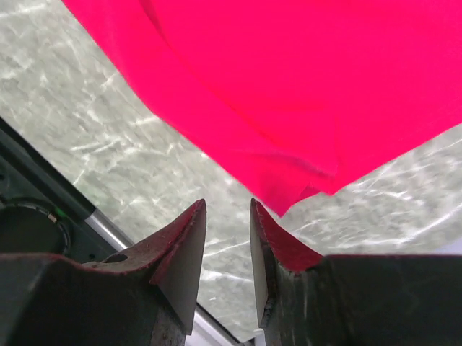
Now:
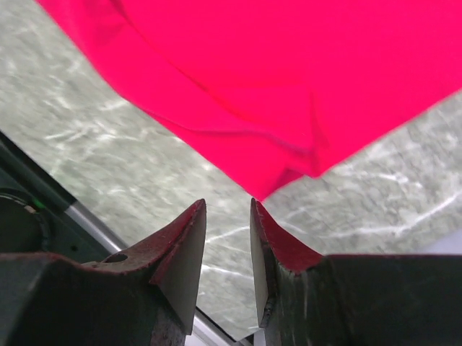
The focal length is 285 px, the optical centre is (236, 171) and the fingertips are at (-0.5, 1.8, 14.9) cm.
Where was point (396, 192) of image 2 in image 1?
[400, 208]
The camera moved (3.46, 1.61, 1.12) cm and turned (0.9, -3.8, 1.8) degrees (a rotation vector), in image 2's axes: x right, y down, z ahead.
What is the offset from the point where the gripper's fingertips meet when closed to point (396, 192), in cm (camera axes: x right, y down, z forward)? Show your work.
In image 1: (400, 208)
Lens distortion: small
With the camera's turn undone = (400, 208) rotated by (-0.9, 3.8, -1.8) degrees = (428, 209)
Disparity in x = 428 − 396 = 32 px
Pixels from centre = 428 − 236 = 192 px
Depth = (focal length × move right − pixels from centre × move ahead) ÷ disparity = (285 × 3.46 − 192 × 1.12) ÷ 32 = (986.1 − 215.04) ÷ 32 = 771.06 ÷ 32 = 24.1 cm
Right of the camera ≈ 13.7 cm
Down from the camera ≈ 1.8 cm
From the fingertips = (right, down, depth) − fingertips = (13.7, 1.8, 24.1) − (-0.5, 1.8, 14.9) = (14.2, 0.0, 9.2) cm
Between the fingers? no
